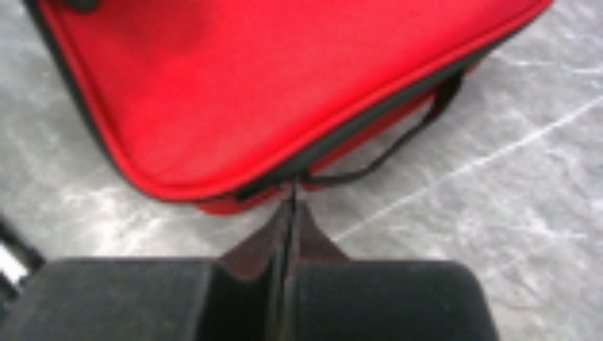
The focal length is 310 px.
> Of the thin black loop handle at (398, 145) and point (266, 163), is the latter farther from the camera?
No
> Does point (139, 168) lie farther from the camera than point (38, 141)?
No
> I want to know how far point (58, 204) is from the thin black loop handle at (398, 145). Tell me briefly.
Somewhere around 240 mm.
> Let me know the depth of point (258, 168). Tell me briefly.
I'd estimate 122 mm.
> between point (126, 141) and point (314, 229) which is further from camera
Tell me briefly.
It would be point (126, 141).
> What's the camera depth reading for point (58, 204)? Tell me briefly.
About 205 mm from the camera.
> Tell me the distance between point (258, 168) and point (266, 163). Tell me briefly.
Best guess: 4 mm.
